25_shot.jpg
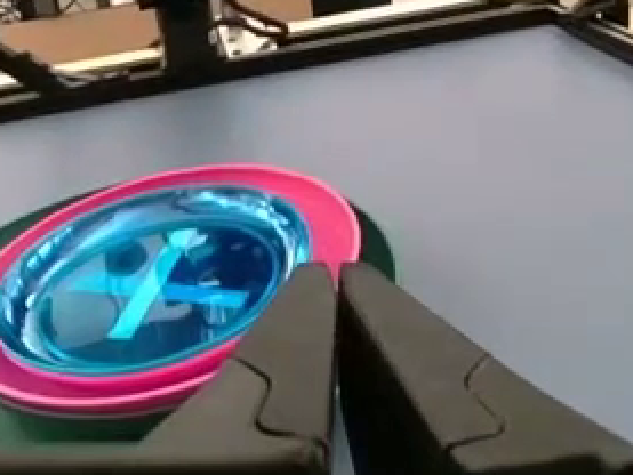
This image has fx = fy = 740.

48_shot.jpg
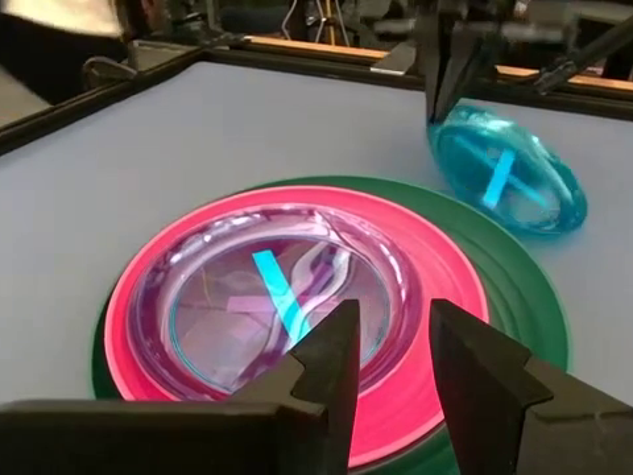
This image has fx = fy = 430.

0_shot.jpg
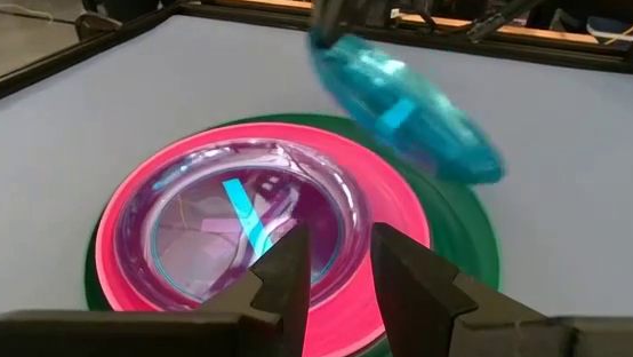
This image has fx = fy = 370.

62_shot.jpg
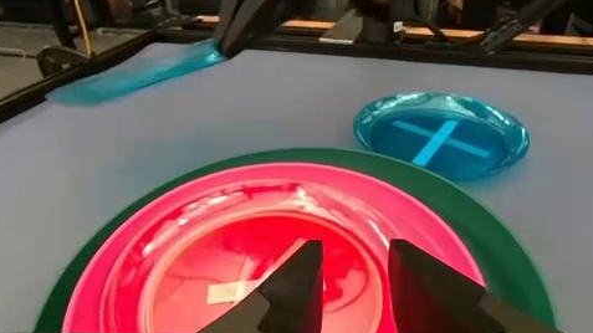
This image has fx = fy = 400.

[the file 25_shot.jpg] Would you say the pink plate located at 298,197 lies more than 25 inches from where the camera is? no
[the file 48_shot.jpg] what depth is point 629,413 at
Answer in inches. 1.5 inches
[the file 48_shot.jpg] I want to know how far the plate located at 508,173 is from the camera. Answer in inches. 12.7 inches
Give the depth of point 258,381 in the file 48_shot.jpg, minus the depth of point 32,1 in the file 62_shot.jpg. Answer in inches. -155.5 inches
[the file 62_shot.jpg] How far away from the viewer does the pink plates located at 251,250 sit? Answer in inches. 9.3 inches
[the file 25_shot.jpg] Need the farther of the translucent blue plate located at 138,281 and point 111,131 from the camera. point 111,131
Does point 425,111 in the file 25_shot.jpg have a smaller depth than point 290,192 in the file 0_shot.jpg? no
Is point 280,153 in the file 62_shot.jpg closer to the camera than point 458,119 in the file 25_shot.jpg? yes
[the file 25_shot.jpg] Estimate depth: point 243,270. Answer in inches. 14.2 inches
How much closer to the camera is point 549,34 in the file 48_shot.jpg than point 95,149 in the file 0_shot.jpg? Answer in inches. 2.0 inches
